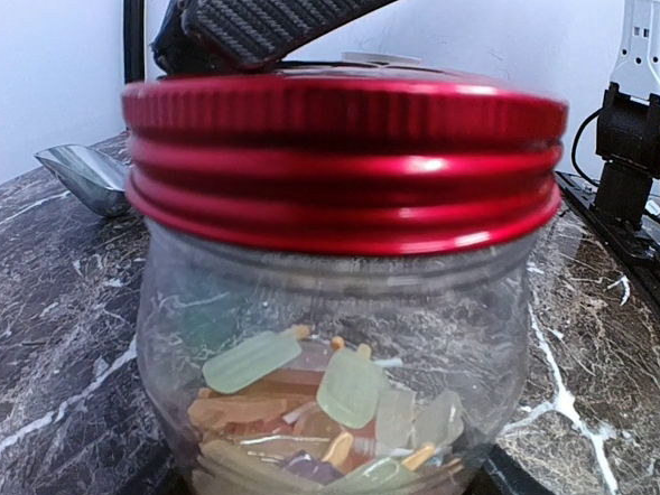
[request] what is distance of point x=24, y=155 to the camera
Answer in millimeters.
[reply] 424 millimeters
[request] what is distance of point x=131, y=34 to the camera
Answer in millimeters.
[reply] 571 millimeters
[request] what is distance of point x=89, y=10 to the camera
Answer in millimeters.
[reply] 467 millimeters
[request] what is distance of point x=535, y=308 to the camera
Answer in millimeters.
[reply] 226 millimeters
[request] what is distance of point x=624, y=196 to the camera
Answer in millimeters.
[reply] 326 millimeters
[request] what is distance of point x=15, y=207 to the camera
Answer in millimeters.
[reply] 309 millimeters
